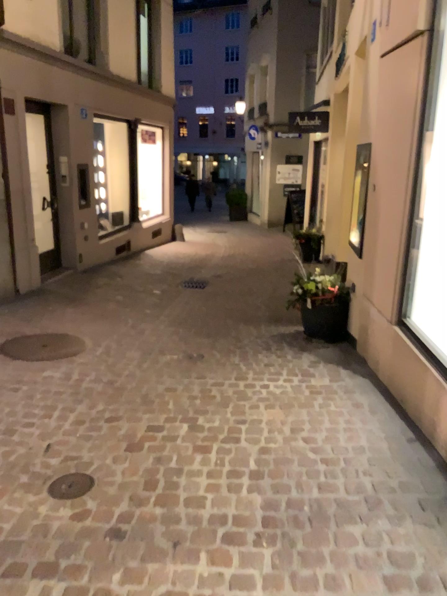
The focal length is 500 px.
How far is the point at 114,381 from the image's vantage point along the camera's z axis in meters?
3.45

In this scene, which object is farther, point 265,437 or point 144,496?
point 265,437

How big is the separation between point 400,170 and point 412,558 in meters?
2.36

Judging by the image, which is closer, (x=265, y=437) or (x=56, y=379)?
(x=265, y=437)

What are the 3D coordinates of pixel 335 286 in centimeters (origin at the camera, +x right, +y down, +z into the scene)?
(97, -4, 431)

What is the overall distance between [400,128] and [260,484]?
7.94 feet

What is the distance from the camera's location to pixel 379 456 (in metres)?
2.41

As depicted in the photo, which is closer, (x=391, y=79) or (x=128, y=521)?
(x=128, y=521)

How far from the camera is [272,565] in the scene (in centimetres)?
176

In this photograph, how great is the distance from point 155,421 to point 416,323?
1759mm

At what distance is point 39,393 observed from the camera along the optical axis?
324 centimetres

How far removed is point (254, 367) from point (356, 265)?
4.33 feet

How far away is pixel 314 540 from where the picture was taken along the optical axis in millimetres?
1871

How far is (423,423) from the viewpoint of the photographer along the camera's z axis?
2.61 m

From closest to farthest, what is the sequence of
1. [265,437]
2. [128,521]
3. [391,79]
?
[128,521] → [265,437] → [391,79]

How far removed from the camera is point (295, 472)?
2.31 metres

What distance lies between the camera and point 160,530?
196cm

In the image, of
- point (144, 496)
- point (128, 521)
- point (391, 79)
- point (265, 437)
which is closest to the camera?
point (128, 521)

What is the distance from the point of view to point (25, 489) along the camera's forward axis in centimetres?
224

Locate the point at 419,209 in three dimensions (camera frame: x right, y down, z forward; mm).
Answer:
(1150, -479, 2920)

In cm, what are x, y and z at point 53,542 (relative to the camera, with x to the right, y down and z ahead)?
(-64, 96, 190)

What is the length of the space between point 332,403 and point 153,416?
109 centimetres

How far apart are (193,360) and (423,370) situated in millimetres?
1789
